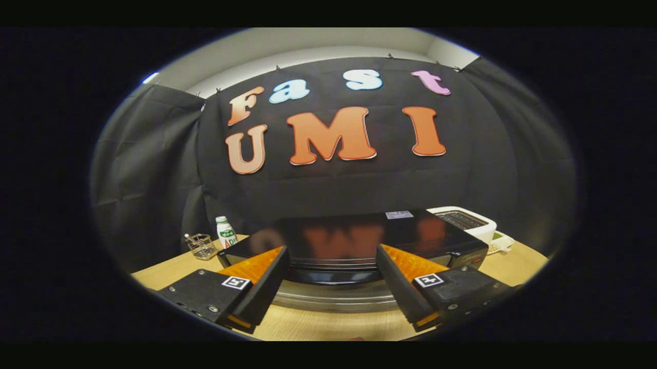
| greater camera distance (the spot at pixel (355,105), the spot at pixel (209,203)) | spot at pixel (209,203) |
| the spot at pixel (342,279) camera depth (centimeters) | 14.7 |
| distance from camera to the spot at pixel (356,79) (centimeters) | 61.9 |
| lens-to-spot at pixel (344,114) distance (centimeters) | 65.4 |
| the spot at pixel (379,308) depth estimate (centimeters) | 18.6 |
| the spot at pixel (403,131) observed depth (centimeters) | 62.3 |
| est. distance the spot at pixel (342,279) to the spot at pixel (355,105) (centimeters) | 73.2 |
